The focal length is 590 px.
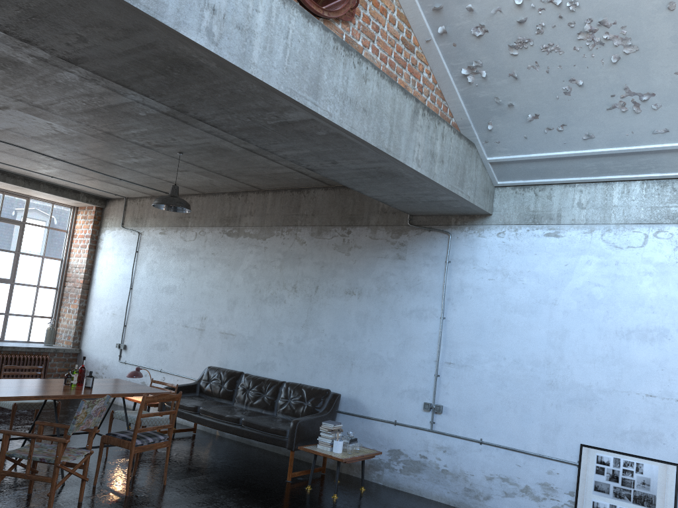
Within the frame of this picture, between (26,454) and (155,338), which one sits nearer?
(26,454)

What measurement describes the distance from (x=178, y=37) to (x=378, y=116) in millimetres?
2045

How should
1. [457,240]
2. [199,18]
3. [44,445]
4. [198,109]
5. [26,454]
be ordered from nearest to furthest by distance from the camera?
1. [199,18]
2. [198,109]
3. [26,454]
4. [44,445]
5. [457,240]

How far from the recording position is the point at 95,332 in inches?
452

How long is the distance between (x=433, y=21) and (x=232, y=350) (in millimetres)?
5848

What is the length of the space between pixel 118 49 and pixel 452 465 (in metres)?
5.60

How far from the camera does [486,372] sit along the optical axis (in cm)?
677

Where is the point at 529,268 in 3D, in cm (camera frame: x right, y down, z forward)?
(217, 16, 669)

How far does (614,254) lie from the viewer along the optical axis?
20.3 feet

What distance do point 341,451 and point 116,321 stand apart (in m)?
6.18

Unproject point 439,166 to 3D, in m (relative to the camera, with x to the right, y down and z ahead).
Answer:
(1.01, -0.88, 5.90)

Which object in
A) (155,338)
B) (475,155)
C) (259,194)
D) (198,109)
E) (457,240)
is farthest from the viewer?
(155,338)

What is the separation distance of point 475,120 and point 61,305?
31.1 ft

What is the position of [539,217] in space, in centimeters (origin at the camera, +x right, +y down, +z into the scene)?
(230, -42, 671)

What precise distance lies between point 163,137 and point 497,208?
4108 millimetres

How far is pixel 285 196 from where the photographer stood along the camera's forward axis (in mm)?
9106

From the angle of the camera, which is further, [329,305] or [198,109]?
[329,305]

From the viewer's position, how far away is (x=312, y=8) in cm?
431

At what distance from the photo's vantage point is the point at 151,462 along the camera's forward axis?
7.07 meters

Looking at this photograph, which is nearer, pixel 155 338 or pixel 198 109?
pixel 198 109

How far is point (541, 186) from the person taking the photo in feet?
22.2

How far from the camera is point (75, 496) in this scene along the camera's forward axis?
5.58 metres

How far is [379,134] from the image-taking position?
500cm
